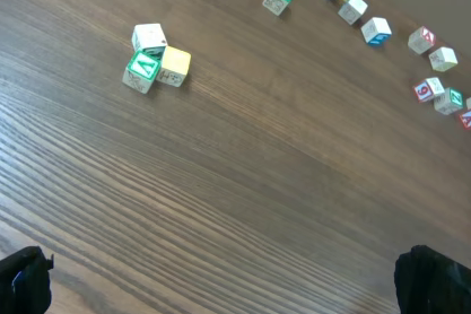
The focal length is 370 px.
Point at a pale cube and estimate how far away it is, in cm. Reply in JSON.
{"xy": [144, 67], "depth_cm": 39.2}
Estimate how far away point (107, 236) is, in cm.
34.5
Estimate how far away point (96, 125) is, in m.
0.379
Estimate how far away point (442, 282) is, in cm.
8.0
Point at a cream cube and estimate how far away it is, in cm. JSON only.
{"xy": [443, 58], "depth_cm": 63.0}
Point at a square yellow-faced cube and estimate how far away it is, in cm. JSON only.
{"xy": [176, 58], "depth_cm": 41.3}
